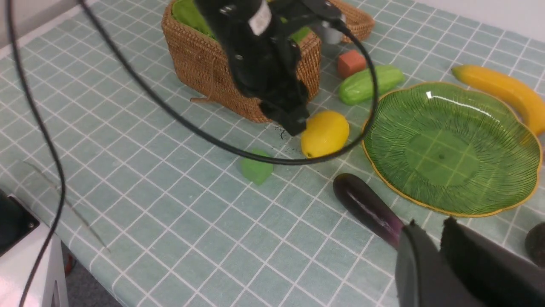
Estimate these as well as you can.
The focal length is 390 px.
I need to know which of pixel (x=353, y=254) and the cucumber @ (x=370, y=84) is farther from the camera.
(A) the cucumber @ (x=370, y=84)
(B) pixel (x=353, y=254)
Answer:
(A)
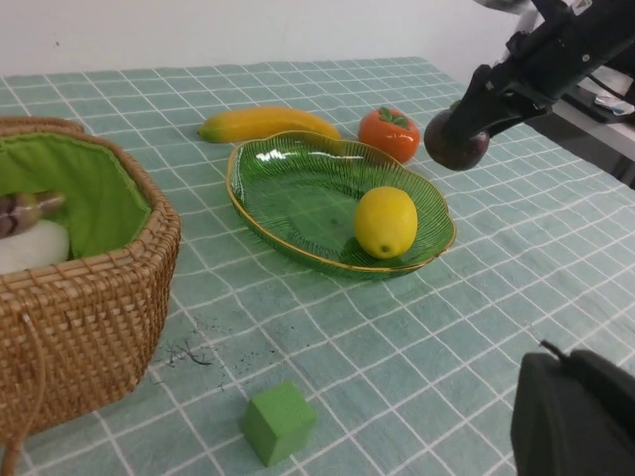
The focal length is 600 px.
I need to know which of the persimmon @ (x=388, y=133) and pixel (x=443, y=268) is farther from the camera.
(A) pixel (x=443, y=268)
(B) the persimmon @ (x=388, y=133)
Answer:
(B)
